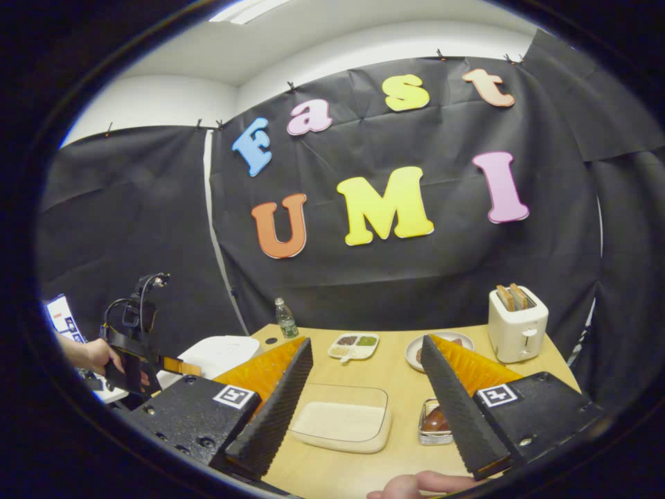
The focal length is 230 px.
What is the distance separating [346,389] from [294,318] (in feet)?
2.055

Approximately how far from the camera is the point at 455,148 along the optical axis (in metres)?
0.696

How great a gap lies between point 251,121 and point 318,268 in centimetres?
104.8

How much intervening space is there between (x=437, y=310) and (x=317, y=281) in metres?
0.539

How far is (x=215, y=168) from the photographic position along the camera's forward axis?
3.873 feet

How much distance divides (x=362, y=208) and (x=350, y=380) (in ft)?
2.363

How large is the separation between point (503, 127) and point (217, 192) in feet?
5.036

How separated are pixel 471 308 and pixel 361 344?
45.7cm

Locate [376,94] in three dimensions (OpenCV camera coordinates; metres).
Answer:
(0.172, -0.835, 0.792)

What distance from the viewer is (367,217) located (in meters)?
0.893

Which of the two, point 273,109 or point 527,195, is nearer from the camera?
point 527,195

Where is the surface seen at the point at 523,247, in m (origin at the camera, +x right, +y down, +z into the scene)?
(0.705, -0.013, 0.603)

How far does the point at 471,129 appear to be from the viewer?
645 millimetres

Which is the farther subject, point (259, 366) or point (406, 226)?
point (406, 226)

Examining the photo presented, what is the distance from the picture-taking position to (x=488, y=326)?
525 millimetres

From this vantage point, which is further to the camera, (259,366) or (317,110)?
(317,110)

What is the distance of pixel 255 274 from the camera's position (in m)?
1.119

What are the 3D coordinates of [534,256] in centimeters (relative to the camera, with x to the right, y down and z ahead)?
(75.5, 2.3, 57.9)

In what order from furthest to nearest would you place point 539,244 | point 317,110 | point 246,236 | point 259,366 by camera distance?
1. point 246,236
2. point 317,110
3. point 539,244
4. point 259,366

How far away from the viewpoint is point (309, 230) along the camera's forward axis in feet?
3.284

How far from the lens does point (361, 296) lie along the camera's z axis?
2.994 ft

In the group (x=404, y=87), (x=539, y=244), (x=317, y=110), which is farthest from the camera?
(x=317, y=110)

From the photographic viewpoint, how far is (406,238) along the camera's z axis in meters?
0.826
